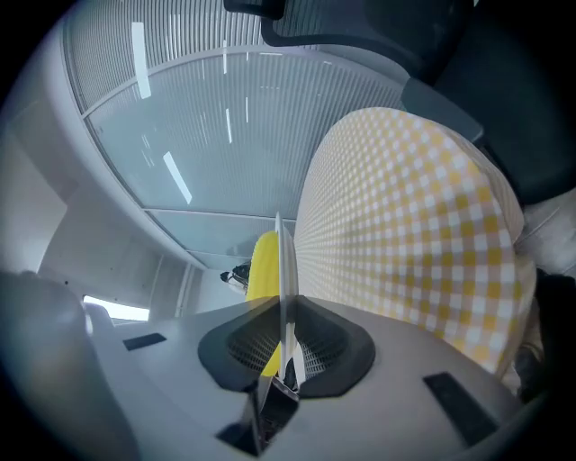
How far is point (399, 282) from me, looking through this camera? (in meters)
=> 0.117
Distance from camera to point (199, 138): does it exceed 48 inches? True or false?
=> false
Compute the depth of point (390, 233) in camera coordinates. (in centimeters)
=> 14.1
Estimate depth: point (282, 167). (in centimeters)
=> 75.5
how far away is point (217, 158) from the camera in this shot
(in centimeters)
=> 69.2
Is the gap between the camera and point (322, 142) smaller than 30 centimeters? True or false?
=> false
